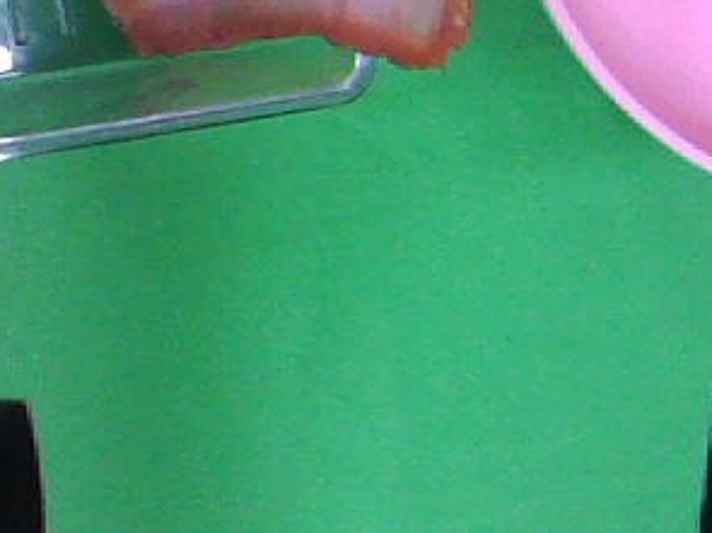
Prompt: Is point column 126, row 191 out past 18 cm from the camera? Answer yes or no.
Response: Yes.

Prompt: what depth is point column 397, row 32 at
In cm, please.
Response: 20.6

Prompt: How far off is point column 442, row 490 from point column 199, row 131, in cm?
Response: 11.8

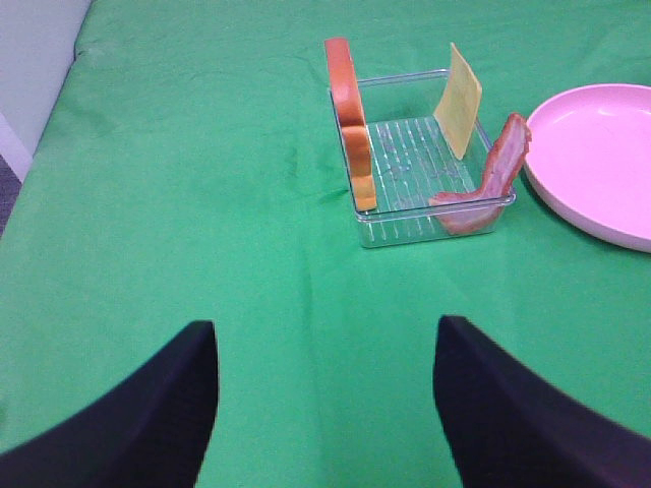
Prompt: Is point column 451, row 389 out past 7 cm from the camera? Answer yes or no.
Response: Yes.

Prompt: what depth is point column 646, row 244 at
In cm, please.
Response: 40.6

Prompt: How far off is point column 212, row 347 from point column 382, row 60, in cm?
Response: 58.5

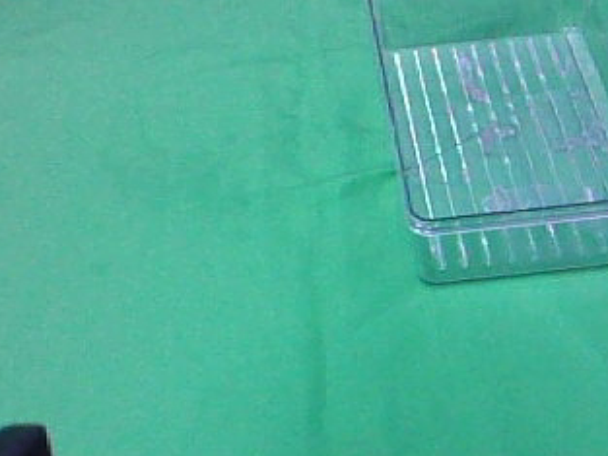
Prompt: Is point column 366, row 255 out past 70 cm from the camera? Answer yes or no.
Response: No.

Prompt: what depth is point column 272, row 404 at
In cm, please.
Response: 40.8

Prompt: How far off is point column 191, row 16 from point column 476, row 123, in cm?
Response: 19.6

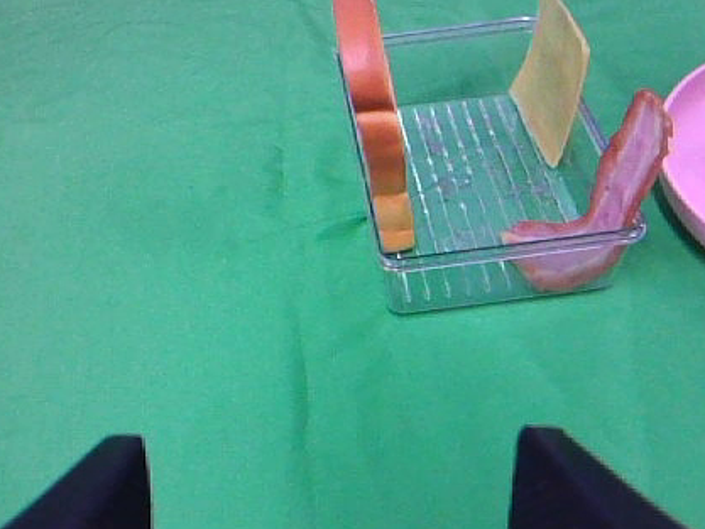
Prompt: Is point column 323, row 362 out past 60 cm from the camera? Answer yes or no.
Response: No.

Prompt: what depth is point column 646, row 68 at
In cm, please.
Response: 57.7

Prompt: How far off is point column 518, row 93 from point column 323, row 362, in cm?
Response: 23.7

